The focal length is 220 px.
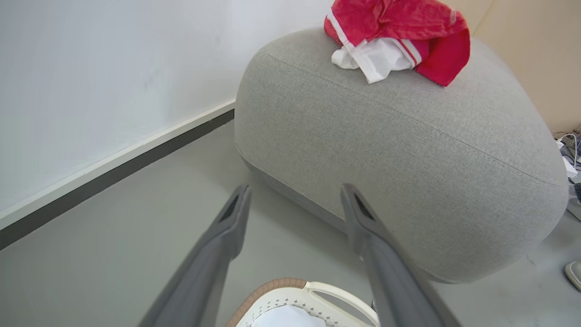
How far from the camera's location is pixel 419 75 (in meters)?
0.337

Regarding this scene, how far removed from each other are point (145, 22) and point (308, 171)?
0.413 metres

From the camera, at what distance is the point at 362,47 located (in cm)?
30.9

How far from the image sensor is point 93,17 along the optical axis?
0.328 m

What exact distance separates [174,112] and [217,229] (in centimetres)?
57.1

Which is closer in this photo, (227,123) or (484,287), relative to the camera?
(484,287)

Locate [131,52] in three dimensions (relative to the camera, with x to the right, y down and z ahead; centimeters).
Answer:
(-30.2, -22.8, 40.2)

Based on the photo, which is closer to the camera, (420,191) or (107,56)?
(420,191)

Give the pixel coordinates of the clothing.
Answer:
(399, 32)

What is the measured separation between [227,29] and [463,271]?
72.5 centimetres

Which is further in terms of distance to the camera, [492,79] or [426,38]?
[492,79]

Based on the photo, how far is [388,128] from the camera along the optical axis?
30.8 centimetres

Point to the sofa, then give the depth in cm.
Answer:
(399,149), 30.8 cm

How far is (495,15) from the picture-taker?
3.331ft

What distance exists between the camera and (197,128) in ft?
2.091

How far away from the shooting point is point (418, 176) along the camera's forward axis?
30.7 centimetres

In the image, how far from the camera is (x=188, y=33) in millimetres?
476

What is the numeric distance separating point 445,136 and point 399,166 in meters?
0.070

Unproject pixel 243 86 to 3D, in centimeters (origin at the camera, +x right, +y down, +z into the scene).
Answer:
(-8.8, -16.1, 40.4)
